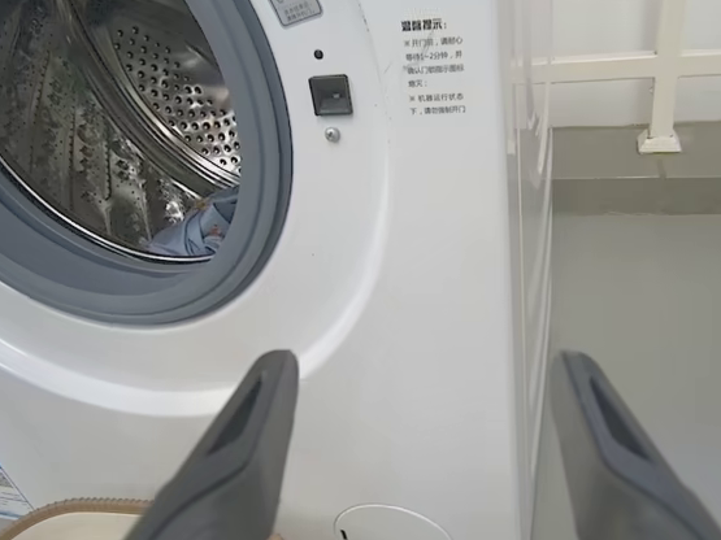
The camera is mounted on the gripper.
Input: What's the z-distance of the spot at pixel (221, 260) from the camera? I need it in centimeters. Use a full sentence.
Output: From the viewpoint of this photo, the spot at pixel (221, 260) is 42.0 cm away.
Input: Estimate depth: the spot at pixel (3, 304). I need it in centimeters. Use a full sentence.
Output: By my estimate, the spot at pixel (3, 304) is 51.7 cm from the camera.
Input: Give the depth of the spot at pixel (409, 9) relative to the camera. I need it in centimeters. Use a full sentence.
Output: The distance from the camera to the spot at pixel (409, 9) is 28.4 cm.
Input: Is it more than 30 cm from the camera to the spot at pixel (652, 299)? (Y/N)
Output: Y
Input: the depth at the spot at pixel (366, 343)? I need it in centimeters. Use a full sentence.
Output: From the viewpoint of this photo, the spot at pixel (366, 343) is 40.1 cm away.
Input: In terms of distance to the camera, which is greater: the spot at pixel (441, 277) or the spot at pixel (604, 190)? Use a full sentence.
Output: Comparing how far the spot at pixel (441, 277) and the spot at pixel (604, 190) are from the camera, the farther is the spot at pixel (604, 190).
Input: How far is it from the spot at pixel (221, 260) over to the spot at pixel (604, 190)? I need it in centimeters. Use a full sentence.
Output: A straight line from the spot at pixel (221, 260) to the spot at pixel (604, 190) would be 76.5 cm long.
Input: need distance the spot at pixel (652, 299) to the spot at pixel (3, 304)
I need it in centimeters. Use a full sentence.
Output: As the crow flies, the spot at pixel (652, 299) to the spot at pixel (3, 304) is 73.7 cm.
